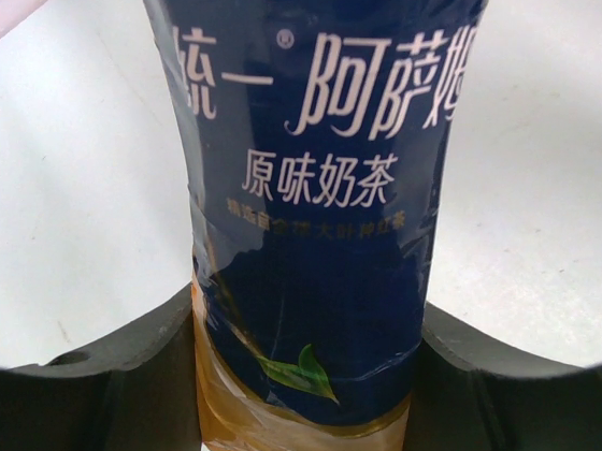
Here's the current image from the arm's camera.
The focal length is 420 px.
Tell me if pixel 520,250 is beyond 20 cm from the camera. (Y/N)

Y

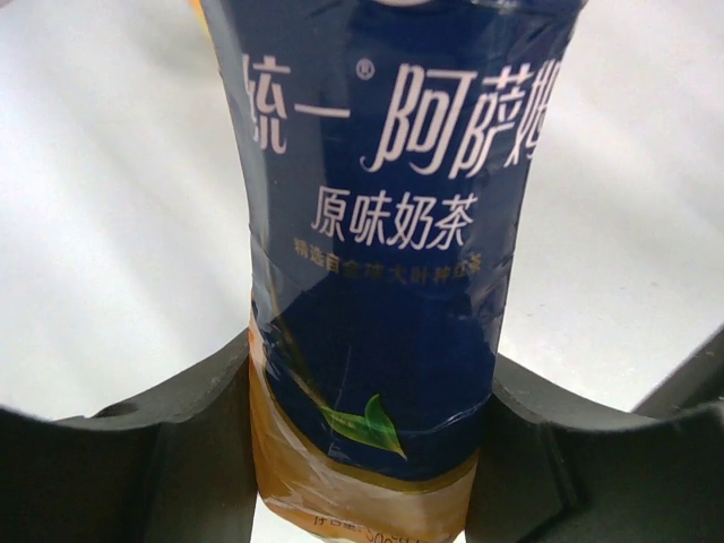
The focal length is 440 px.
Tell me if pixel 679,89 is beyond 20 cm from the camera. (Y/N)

Y

